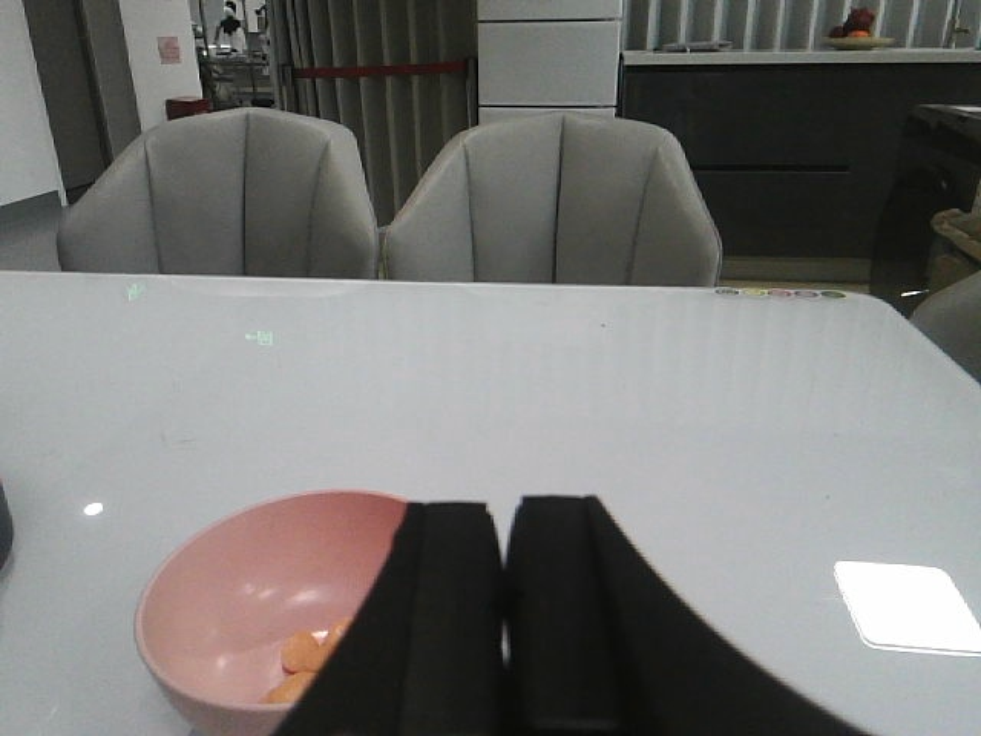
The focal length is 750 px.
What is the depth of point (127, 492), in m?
0.488
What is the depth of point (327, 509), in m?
0.381
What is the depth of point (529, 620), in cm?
8.7
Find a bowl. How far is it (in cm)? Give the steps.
Pixel: (292, 566)
Edge pixels: (191, 539), (322, 630)
Size in the image = √((322 - 191)² + (630 - 539)²) = 160 px
Physical size ≈ 7.6 cm
Distance = focal length × physical size / size in the image = 750 × 7.6 / 160 = 35.6 cm
